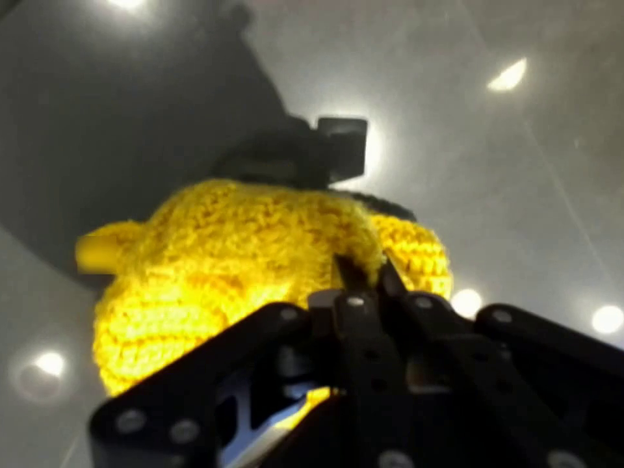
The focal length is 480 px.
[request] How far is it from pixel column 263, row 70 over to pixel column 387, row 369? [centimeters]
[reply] 18.7 cm
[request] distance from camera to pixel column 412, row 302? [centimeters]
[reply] 13.0 cm from the camera.
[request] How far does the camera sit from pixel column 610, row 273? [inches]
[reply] The camera is 11.8 in from pixel column 610, row 273.
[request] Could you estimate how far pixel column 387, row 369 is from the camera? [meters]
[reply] Somewhere near 0.094 m.
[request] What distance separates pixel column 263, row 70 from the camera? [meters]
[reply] 0.240 m from the camera.
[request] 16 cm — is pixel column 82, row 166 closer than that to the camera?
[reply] no
